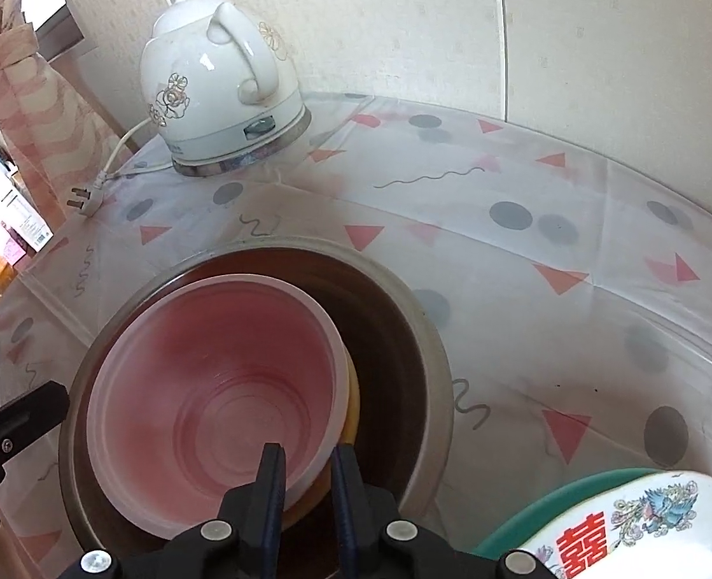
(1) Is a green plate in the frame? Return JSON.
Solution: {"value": true}
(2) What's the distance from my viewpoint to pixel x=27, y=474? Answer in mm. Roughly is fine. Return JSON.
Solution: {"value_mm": 174}
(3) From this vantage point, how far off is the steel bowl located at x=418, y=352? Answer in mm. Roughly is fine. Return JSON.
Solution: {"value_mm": 142}
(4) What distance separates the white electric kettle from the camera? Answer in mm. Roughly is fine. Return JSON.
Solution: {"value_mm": 293}
